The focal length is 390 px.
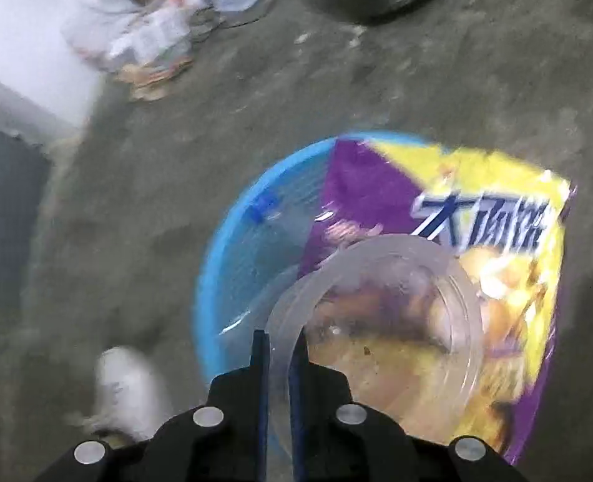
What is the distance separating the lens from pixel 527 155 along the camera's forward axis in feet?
1.405

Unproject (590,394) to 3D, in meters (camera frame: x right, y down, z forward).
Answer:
(0.337, 0.170, 0.314)

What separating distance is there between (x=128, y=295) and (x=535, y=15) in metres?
0.899

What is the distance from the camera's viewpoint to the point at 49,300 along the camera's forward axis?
0.840 m

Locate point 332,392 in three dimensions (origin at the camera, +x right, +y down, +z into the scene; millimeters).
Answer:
(9, 38, 91)

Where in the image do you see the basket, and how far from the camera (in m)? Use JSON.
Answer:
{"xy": [217, 286], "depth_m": 0.315}

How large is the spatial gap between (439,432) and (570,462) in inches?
13.83

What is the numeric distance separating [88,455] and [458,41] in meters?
0.665

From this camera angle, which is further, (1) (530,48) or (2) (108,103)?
(2) (108,103)

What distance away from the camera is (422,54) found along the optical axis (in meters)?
0.548

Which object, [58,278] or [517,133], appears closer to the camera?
[517,133]

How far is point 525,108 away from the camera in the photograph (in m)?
0.445

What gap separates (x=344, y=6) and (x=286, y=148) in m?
0.325

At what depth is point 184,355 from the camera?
0.581 meters

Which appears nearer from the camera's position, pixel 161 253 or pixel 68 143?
pixel 161 253

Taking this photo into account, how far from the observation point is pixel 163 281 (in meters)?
0.653

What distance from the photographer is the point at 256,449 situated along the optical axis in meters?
0.071

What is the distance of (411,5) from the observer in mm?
588

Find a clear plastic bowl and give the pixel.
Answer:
[392,317]

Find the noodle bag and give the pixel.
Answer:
[498, 223]
